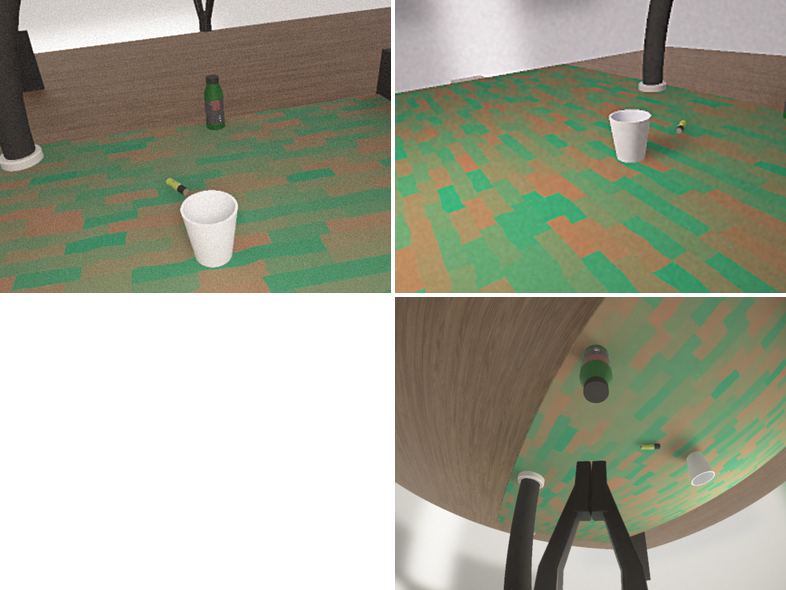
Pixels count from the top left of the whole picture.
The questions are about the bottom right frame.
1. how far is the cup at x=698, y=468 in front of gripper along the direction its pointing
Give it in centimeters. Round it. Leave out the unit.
18
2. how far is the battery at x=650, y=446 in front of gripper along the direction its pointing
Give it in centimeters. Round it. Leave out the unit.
22
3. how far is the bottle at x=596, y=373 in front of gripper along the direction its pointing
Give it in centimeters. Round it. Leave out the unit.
12
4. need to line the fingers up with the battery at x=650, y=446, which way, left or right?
right
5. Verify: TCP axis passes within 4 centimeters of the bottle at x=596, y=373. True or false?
True
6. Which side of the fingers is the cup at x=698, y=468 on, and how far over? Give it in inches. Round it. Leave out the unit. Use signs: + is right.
+11
